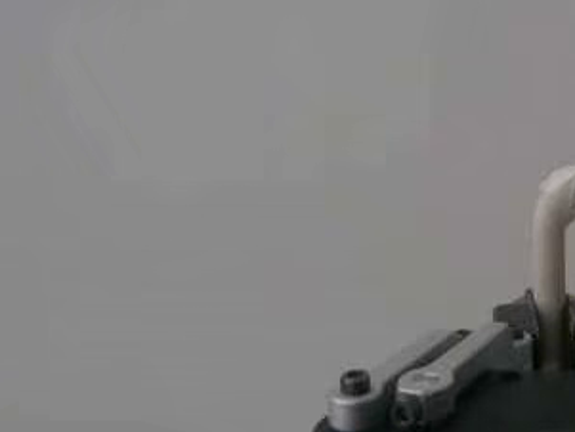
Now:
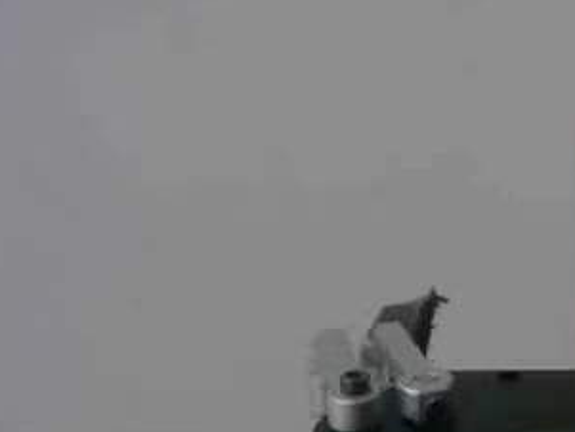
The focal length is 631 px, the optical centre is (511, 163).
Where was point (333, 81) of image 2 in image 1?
[383, 95]
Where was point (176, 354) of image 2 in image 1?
[199, 355]
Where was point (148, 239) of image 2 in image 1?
[183, 237]
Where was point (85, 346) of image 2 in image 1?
[109, 339]
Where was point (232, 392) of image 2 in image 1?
[250, 400]
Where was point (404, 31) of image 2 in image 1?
[458, 51]
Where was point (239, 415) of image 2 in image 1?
[256, 424]
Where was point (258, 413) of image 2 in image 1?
[275, 424]
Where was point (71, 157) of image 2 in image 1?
[117, 148]
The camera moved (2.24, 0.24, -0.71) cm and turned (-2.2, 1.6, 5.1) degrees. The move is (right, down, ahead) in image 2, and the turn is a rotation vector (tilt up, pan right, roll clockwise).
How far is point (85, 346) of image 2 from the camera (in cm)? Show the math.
In image 1: (109, 339)
Lens distortion: too large to triangulate
Estimated depth ≈ 50.7 cm
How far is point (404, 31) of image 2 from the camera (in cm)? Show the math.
In image 1: (458, 51)
Lens distortion: small
Corrected for the turn = (458, 51) rotated by (2.2, -1.6, -5.1) degrees = (429, 31)
Disparity in x = 429 - 404 = 25 px
Pixels from centre = 429 - 511 = -82 px
Depth = (focal length * move right - pixels from centre * move ahead) / disparity = (631 * 2.24 - (-82) * (-0.71)) / 25 = (1413.44 - 58.22) / 25 = 1355.22 / 25 = 54.2 cm
